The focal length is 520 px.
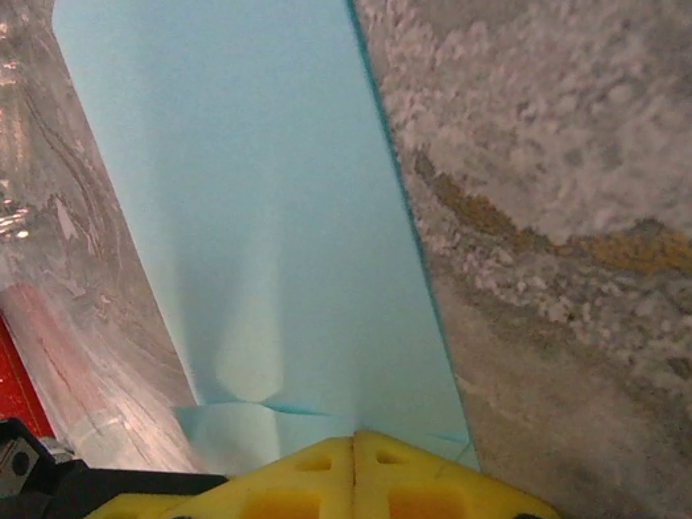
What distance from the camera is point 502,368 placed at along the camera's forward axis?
64 millimetres

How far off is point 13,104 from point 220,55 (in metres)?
0.171

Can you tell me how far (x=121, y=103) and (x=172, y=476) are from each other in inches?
3.57

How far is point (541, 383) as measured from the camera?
2.39 inches

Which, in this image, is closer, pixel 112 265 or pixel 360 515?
pixel 360 515

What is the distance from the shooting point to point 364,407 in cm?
8.9

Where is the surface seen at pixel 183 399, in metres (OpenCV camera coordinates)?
(-0.053, 0.046, 0.166)

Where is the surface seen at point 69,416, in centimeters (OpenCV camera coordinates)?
(-21.7, 12.4, 40.1)

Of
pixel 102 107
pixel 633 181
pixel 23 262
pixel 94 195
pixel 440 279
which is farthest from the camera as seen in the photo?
pixel 23 262

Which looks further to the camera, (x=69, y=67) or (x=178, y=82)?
(x=69, y=67)

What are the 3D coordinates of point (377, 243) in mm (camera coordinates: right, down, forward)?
(5, -2, 74)

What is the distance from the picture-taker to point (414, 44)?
5.9 cm

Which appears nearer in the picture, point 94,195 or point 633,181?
point 633,181

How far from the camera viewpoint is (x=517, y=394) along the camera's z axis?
6.4 centimetres

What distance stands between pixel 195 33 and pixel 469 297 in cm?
6.7

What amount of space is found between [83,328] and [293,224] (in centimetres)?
20.4

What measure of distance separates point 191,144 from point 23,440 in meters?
0.101

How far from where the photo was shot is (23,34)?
171mm

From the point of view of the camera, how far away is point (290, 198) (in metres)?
0.086

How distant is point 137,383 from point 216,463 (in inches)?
2.46

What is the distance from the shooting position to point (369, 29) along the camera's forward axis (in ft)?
0.206

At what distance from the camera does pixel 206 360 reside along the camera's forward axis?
0.139 meters

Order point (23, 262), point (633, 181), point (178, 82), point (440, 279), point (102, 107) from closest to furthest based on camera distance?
point (633, 181)
point (440, 279)
point (178, 82)
point (102, 107)
point (23, 262)
